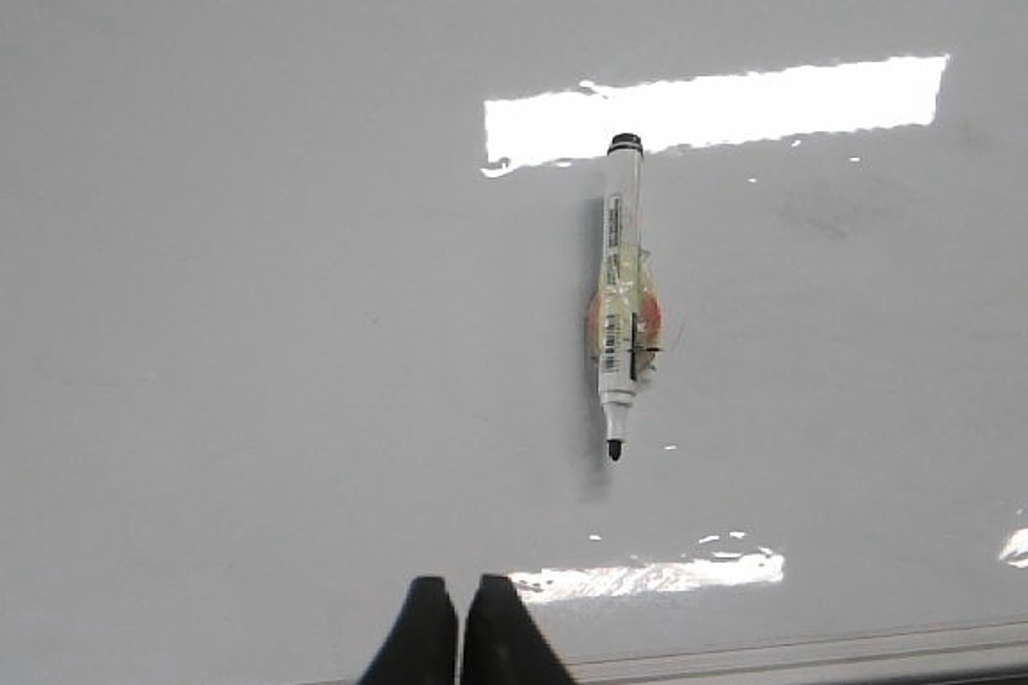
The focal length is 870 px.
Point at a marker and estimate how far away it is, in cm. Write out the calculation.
Position in the image: (620, 279)
Edge pixels: (608, 449), (629, 134)
Span in pixels = √((629 - 608)² + (449 - 134)²) = 316 px
True span ≈ 13.2 cm
Distance from the camera = focal length · true span / span in pixels = 870 · 13.2 / 316 = 36.3 cm
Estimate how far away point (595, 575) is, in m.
0.339
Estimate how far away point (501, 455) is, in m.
0.352
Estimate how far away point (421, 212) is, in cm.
38.3
